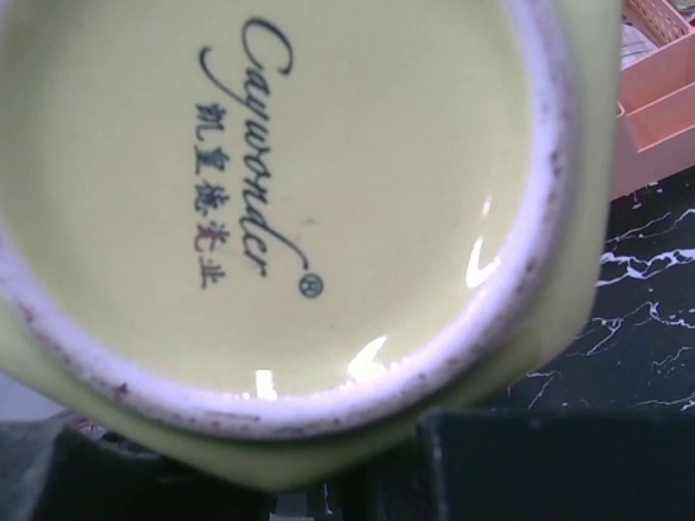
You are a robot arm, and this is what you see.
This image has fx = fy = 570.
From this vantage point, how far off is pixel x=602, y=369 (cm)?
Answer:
44.6
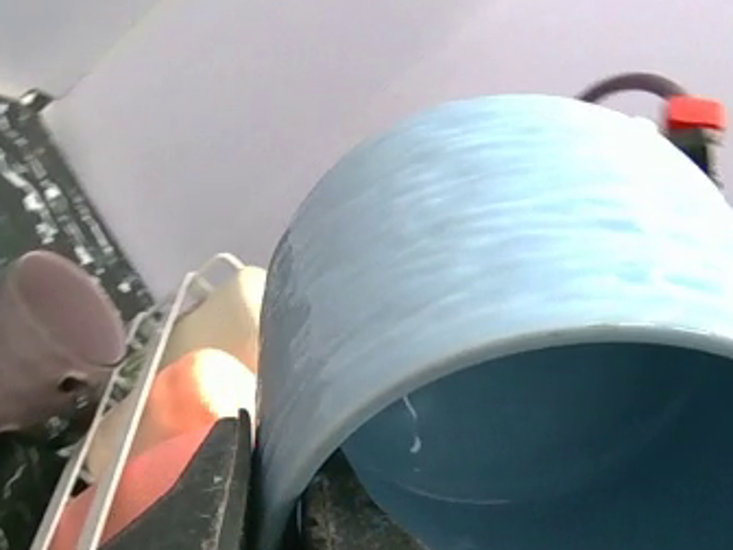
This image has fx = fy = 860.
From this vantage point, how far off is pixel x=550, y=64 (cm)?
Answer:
76.1
